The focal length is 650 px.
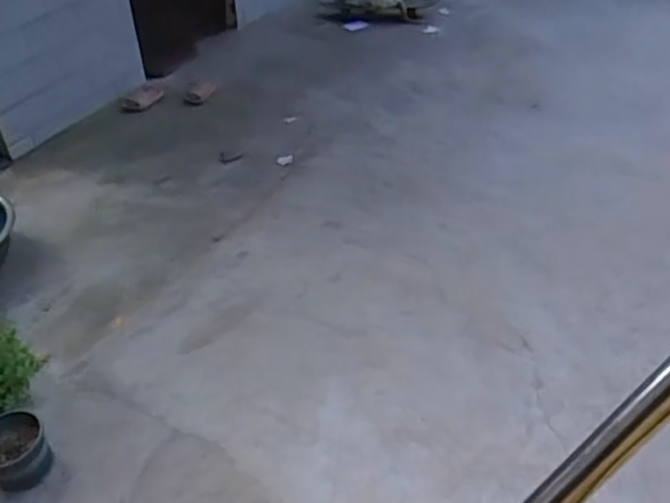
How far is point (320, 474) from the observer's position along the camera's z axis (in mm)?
1425

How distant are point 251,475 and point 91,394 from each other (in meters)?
0.52

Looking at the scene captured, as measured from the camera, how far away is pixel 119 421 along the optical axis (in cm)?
158.9

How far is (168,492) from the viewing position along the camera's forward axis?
1.38m

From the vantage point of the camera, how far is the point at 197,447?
59.01 inches

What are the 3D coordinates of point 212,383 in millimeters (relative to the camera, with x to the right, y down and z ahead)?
(-324, 351, 1679)

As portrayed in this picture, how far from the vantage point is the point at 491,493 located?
1.33 meters

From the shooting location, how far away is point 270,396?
1628 millimetres

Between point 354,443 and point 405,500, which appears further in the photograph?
point 354,443

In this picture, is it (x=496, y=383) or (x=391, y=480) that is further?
(x=496, y=383)

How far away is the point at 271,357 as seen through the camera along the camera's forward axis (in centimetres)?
179.0

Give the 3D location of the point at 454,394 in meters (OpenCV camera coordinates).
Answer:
(0.296, 0.363, 1.628)

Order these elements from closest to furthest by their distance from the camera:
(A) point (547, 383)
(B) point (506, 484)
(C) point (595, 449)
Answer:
(C) point (595, 449), (B) point (506, 484), (A) point (547, 383)

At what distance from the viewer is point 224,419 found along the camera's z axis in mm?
1573

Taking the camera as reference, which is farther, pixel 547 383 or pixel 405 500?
pixel 547 383

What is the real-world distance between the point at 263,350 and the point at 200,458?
425 millimetres

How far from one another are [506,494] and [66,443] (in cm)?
102.4

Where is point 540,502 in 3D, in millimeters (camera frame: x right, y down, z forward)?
(110, 136, 349)

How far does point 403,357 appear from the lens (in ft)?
5.87

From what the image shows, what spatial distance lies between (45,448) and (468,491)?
0.96m

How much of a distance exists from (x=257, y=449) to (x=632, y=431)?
125.3 centimetres

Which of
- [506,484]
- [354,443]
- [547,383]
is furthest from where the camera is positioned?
[547,383]

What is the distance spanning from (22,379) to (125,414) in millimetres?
302
